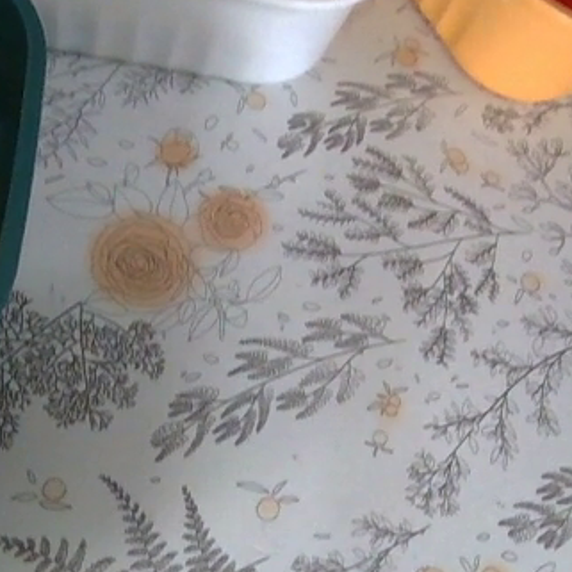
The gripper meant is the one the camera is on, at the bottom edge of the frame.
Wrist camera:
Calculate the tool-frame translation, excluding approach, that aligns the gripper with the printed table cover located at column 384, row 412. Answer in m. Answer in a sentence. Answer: It's 0.051 m to the right and 0.083 m down in the gripper's frame.
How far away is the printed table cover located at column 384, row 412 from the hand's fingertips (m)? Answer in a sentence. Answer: The distance from the fingertips to the printed table cover located at column 384, row 412 is 0.183 m.
